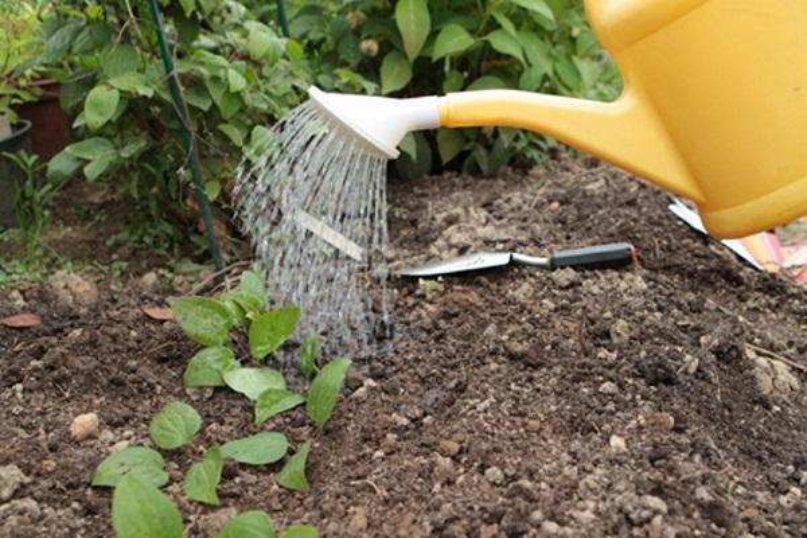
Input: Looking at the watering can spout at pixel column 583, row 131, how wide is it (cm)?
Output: 4 centimetres
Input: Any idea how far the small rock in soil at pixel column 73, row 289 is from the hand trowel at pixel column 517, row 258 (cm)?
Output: 48 centimetres
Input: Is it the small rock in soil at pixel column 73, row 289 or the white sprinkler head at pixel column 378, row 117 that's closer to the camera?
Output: the white sprinkler head
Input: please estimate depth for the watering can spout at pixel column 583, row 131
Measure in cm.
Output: 142 centimetres
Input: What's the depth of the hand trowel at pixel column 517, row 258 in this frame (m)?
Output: 1.61 metres
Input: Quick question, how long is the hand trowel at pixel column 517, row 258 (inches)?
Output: 10 inches
